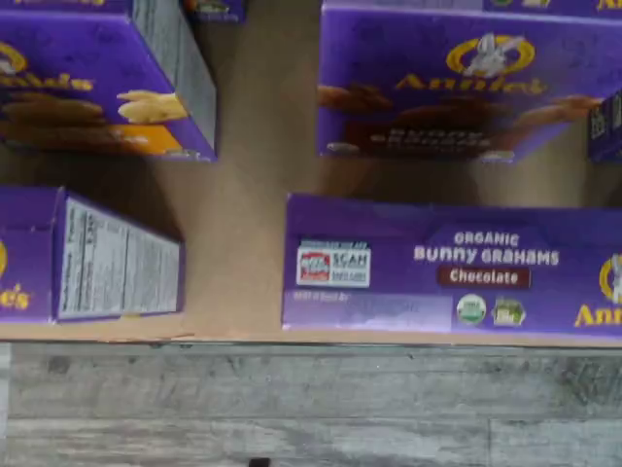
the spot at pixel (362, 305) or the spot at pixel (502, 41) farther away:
The spot at pixel (502, 41).
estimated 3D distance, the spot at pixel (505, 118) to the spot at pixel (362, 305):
16 cm.
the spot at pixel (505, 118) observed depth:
31 cm.
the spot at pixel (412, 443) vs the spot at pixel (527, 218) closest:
The spot at pixel (527, 218).
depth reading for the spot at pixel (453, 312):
20 cm.
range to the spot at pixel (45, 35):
22 cm.
